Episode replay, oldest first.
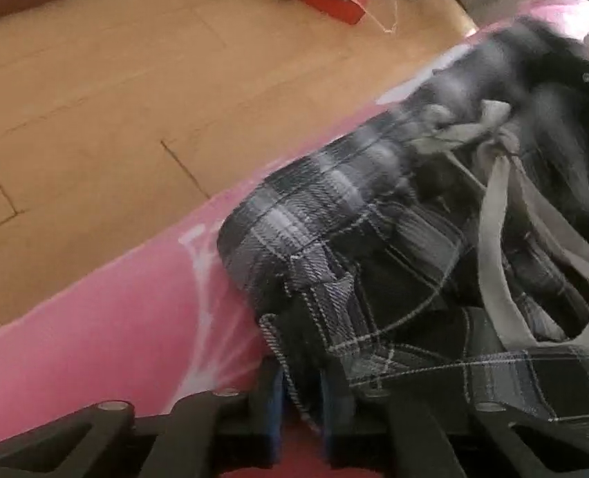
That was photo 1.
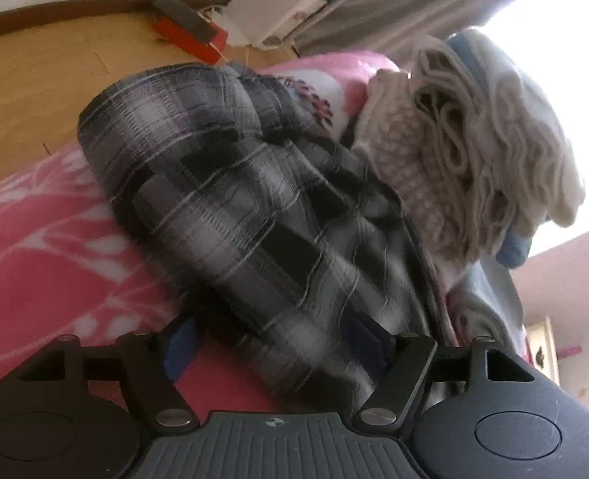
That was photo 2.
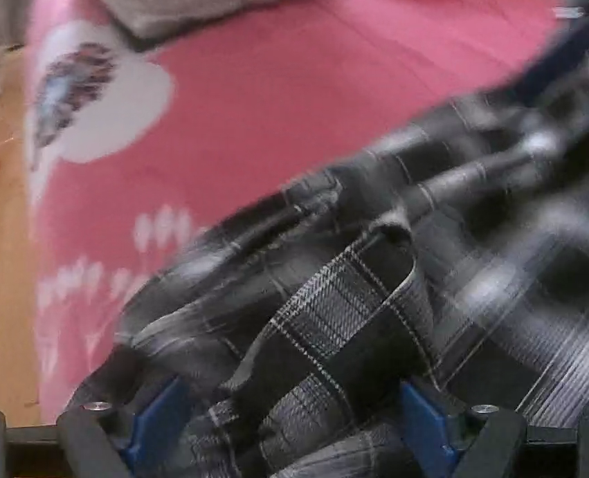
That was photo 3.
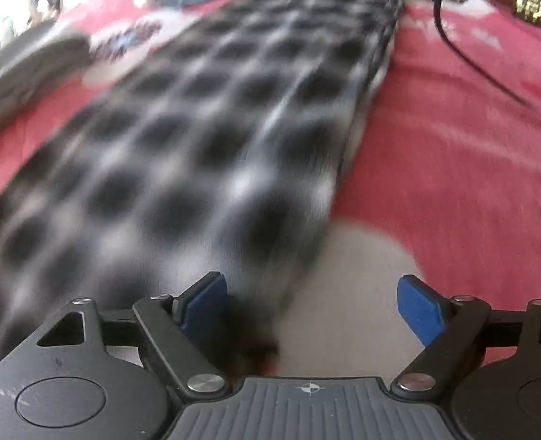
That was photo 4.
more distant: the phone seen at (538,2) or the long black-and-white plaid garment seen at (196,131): the phone
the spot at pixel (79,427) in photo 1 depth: 7.8 centimetres
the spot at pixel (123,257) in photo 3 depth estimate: 24.8 centimetres
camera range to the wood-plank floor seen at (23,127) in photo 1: 70.4 centimetres
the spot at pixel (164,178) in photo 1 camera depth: 77.9 centimetres
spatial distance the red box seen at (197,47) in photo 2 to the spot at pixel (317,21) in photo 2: 62.6 centimetres
